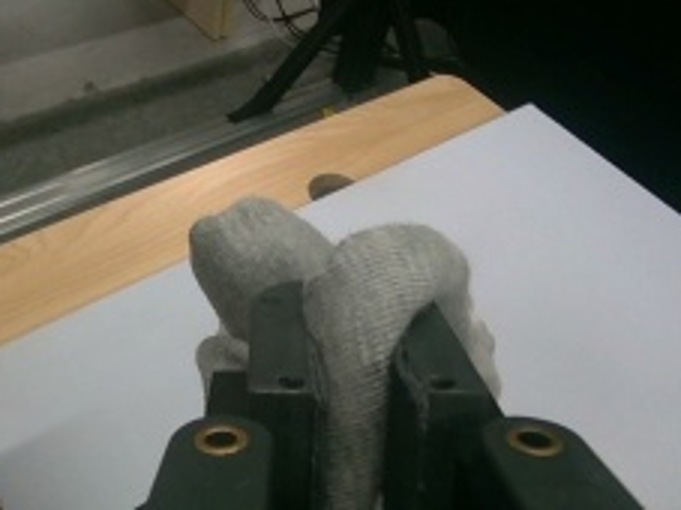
Along the viewing direction, how far away is the spot at (55, 409)? Use inches. Format: JSON
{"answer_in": 14.8}

If you measured straight from the spot at (241, 181) to the spot at (220, 133) with a ruler, what would you get? Use inches. Format: JSON
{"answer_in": 41.1}

Tell me if the spot at (481, 508) is nearer to the camera than 6.1 inches. Format: JSON
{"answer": true}

Tell me the distance from the camera to the spot at (106, 241). Use inches. Format: JSON
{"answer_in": 19.6}

Nearer to camera: the spot at (241, 181), or the spot at (247, 94)? Format: JSON
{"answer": "spot at (241, 181)"}

